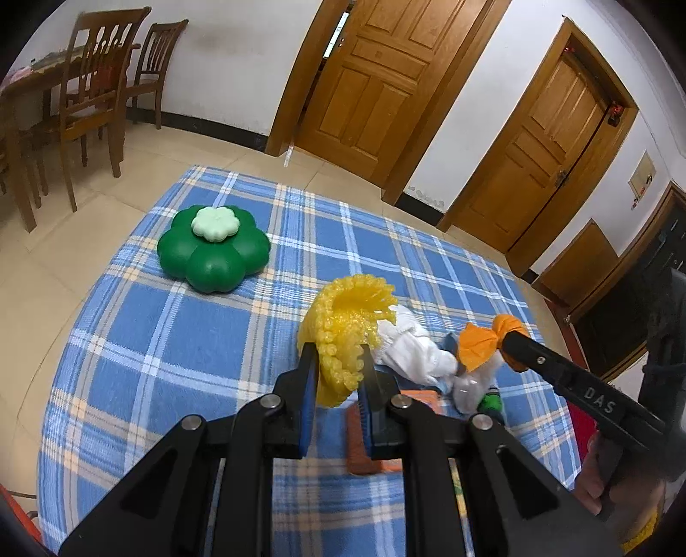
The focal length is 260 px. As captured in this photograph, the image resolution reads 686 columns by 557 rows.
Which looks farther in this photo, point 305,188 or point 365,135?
point 365,135

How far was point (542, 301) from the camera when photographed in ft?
6.203

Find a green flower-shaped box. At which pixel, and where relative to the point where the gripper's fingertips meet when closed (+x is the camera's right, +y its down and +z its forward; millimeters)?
(212, 253), offset (-93, -57, 46)

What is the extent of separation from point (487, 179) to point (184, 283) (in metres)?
2.111

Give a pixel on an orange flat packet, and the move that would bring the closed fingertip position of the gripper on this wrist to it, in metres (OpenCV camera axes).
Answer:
(356,450), offset (0.010, 0.066, 0.006)

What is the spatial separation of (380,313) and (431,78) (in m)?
1.849

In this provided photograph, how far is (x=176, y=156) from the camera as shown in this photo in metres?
1.266

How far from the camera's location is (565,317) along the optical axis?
5.891ft

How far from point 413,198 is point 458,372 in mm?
1692

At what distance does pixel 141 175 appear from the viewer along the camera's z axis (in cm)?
105.4

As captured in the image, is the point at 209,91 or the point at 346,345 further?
the point at 209,91

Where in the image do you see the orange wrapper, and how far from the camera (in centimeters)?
(484, 342), 18.8 centimeters

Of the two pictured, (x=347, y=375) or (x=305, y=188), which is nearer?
(x=347, y=375)

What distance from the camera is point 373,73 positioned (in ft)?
4.500

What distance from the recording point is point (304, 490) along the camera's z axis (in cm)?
11.9

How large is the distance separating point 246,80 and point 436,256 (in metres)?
1.752

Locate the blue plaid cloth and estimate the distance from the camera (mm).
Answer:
(180, 334), 153 mm

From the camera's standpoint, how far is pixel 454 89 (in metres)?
1.136

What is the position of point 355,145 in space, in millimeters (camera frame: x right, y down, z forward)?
(112, -1018, 1752)

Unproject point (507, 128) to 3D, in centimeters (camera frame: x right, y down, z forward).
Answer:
(106.8, -99.1, 121.1)

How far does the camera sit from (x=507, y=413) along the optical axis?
0.208 metres
